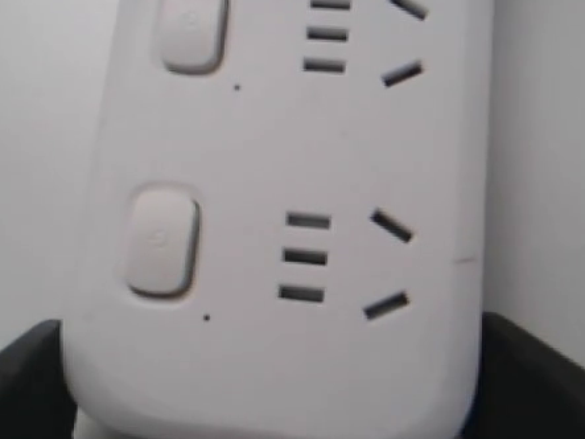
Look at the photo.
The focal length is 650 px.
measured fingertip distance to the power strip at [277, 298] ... 22 mm
